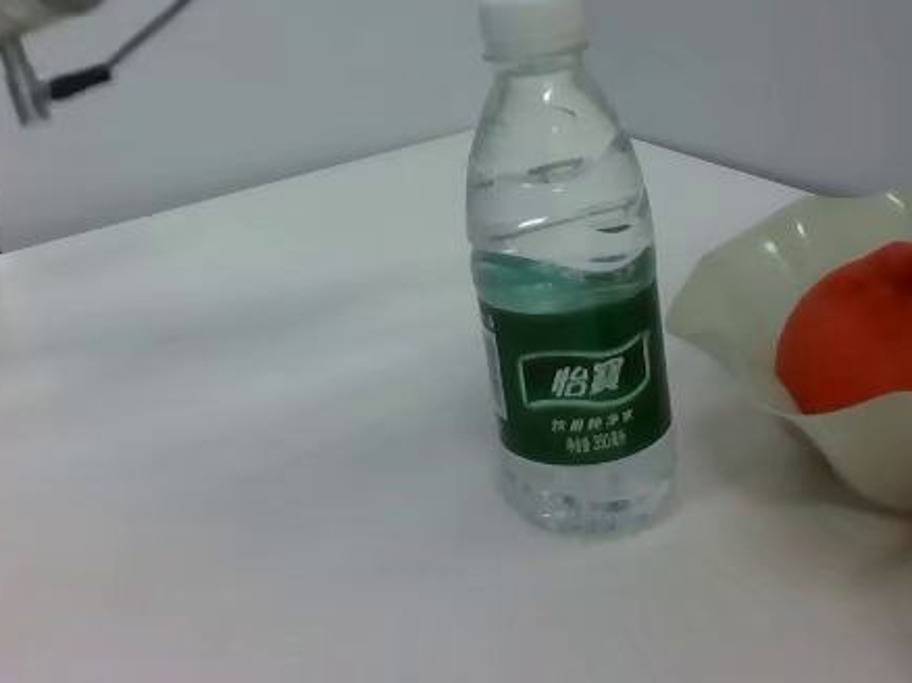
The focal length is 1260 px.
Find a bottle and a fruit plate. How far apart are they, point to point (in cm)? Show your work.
Bottle: at (554, 198), depth ≈ 38.5 cm
Fruit plate: at (906, 452), depth ≈ 36.9 cm
Difference in the image plane ≈ 12.4 cm
Depth difference = 38.5 - 36.9 = 1.6 cm
Distance = √(difference in the image plane² + depth difference²) = √(12.4² + 1.6²) = 12.5 cm
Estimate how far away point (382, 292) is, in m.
0.656
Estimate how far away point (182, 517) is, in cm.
47.1
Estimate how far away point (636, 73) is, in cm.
83.7
